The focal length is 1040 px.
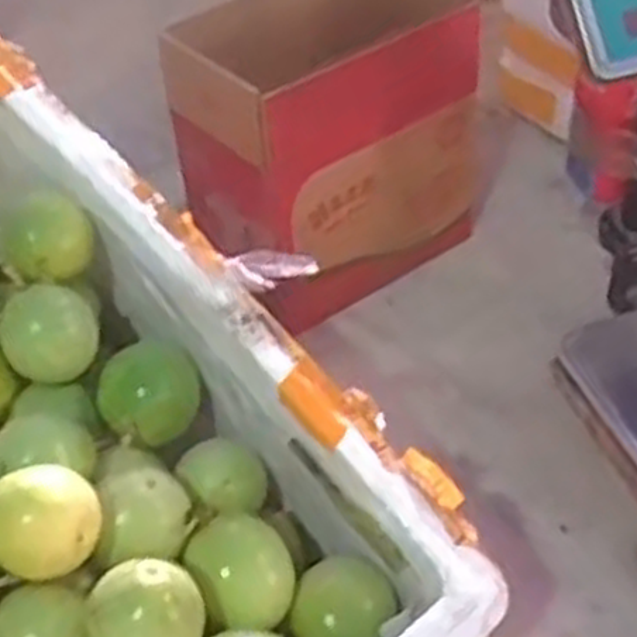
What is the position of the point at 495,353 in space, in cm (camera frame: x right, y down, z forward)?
(17.9, 3.5, 106.1)

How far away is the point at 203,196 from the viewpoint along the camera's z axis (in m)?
1.067

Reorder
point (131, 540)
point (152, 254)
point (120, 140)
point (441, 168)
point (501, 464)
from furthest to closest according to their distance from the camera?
1. point (120, 140)
2. point (441, 168)
3. point (501, 464)
4. point (152, 254)
5. point (131, 540)

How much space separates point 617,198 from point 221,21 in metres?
0.397

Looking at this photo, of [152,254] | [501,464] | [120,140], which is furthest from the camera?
[120,140]

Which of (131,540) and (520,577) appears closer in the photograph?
(131,540)

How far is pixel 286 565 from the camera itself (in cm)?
54.7

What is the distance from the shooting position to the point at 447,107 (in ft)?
3.336

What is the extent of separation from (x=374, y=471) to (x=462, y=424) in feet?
1.468

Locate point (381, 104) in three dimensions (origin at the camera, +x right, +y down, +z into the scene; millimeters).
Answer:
(59, -200, 985)

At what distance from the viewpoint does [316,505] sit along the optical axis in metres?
0.599

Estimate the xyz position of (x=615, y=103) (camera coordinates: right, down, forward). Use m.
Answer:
(0.264, -0.191, 0.940)

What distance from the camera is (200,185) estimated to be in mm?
1065

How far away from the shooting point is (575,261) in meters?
1.111

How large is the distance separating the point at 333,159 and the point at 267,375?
1.474 feet

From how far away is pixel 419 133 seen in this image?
3.340 ft

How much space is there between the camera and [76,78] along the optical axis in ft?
5.582

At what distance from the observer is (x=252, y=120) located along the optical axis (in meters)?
0.904

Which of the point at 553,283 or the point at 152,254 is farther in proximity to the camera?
the point at 553,283

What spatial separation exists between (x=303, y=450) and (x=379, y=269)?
520 millimetres

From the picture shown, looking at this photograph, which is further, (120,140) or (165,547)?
(120,140)

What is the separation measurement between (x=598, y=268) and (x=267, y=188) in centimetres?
36.1

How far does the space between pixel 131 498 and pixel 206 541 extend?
4.6 cm
